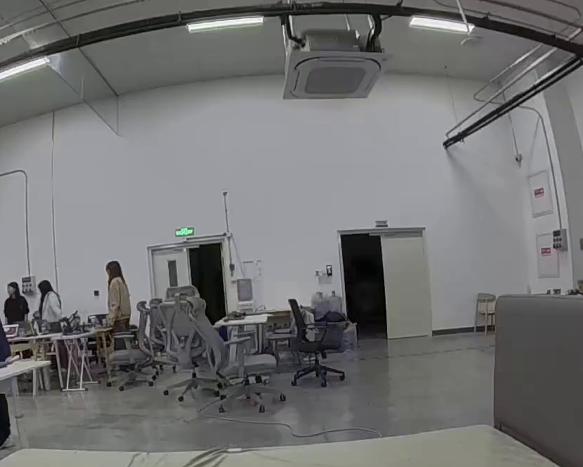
Check: the surface at column 177, row 377 nearer than 2.5 meters to camera? (Y/N)
N.
Tell me the distance from the viewpoint to the surface at column 491, row 67.
Approximately 6.92 meters.
What depth does the camera see the surface at column 158, row 92 at?
Approximately 7.58 meters.
Compared with the surface at column 144, row 401, is the surface at column 529, row 263 farther from the camera? (Y/N)
Y.
how far is it the surface at column 419, row 279 to the surface at column 462, row 253
Approximately 0.91 meters.
